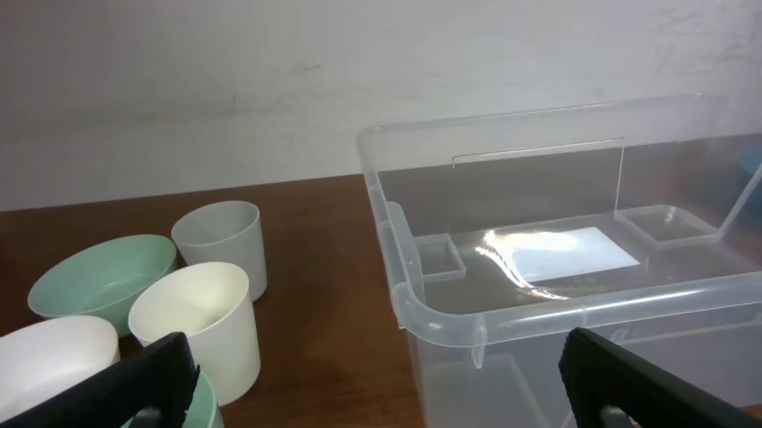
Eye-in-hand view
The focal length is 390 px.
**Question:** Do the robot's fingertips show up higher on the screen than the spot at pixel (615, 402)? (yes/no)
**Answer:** Yes.

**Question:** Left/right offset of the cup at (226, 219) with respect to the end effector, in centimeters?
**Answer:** 15.1 centimetres left.

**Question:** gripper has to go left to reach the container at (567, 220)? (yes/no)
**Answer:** No.

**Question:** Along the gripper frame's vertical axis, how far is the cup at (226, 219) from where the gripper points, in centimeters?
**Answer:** 9.7 centimetres down.

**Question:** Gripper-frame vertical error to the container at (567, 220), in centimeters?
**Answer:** 13.3 centimetres down.

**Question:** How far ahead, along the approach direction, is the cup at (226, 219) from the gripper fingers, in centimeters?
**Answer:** 26.4 centimetres.

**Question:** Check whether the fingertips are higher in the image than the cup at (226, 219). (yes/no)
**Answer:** No.

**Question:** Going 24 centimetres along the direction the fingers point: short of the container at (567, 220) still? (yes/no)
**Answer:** Yes.

